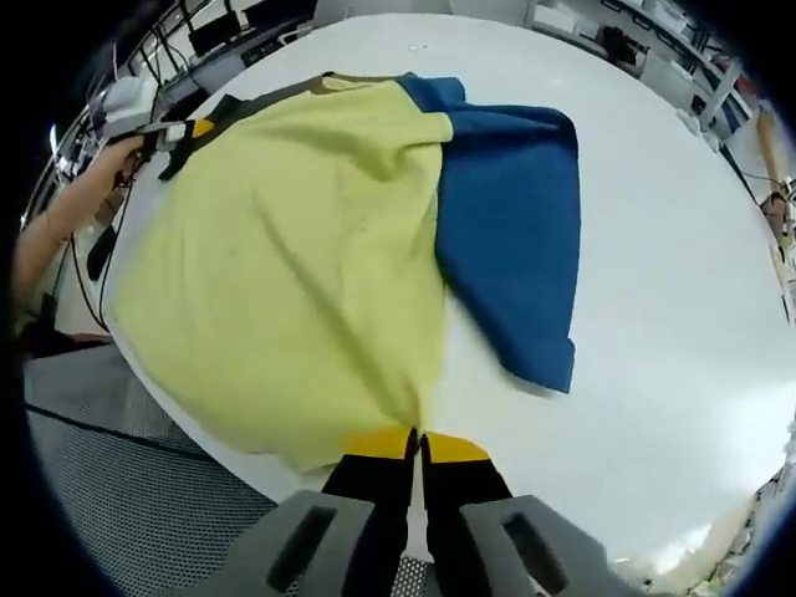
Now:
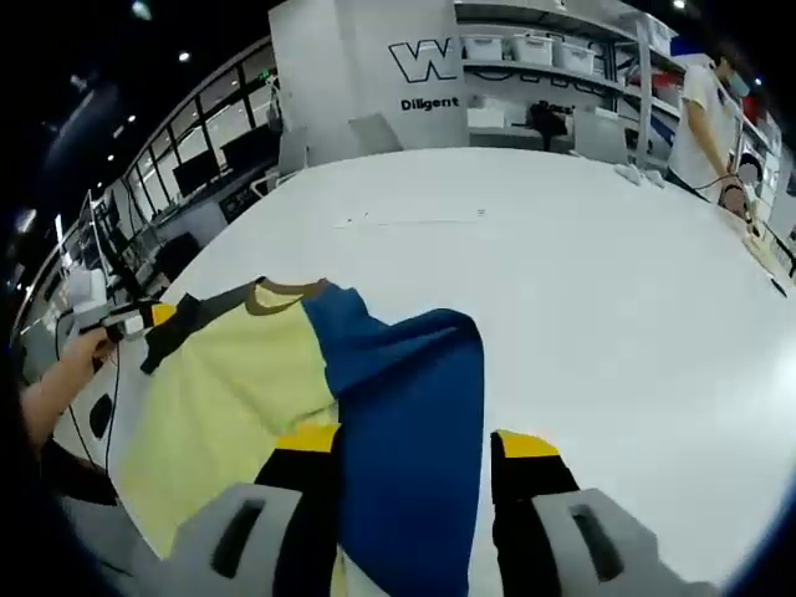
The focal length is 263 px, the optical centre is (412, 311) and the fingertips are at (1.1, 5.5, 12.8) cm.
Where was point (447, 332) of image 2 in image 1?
[548, 127]
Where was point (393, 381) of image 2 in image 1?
[494, 147]
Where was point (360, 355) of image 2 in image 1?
[469, 113]
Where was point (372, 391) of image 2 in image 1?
[475, 148]
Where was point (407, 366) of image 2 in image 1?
[508, 140]
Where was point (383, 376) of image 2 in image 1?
[487, 138]
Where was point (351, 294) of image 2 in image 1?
[447, 81]
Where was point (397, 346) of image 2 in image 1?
[504, 118]
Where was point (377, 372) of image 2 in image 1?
[483, 132]
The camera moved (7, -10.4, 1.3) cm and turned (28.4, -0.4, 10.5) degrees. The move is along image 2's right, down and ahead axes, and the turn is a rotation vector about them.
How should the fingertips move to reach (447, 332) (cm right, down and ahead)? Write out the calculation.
Same point in image 1: (548, 127)
Lens distortion: too large to triangulate
Depth ≈ 21.6 cm
Right of the camera = (x - centre x) · depth / focal length = (447 - 412) · 21.6 / 263 = 2.9 cm
Down from the camera = (y - centre y) · depth / focal length = (332 - 311) · 21.6 / 263 = 1.7 cm
From the fingertips = (right, down, depth) - fingertips = (2.9, 1.7, 21.6) - (1.1, 5.5, 12.8) = (1.8, -3.8, 8.8) cm
Between the fingers? no
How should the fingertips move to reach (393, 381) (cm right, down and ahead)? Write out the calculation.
Same point in image 1: (494, 147)
Lens distortion: too large to triangulate
Depth ≈ 20.0 cm
Right of the camera ≈ -1.5 cm
Down from the camera ≈ 5.5 cm
From the fingertips = (right, down, depth) - fingertips = (-1.5, 5.5, 20.0) - (1.1, 5.5, 12.8) = (-2.6, 0.0, 7.2) cm
Between the fingers? no
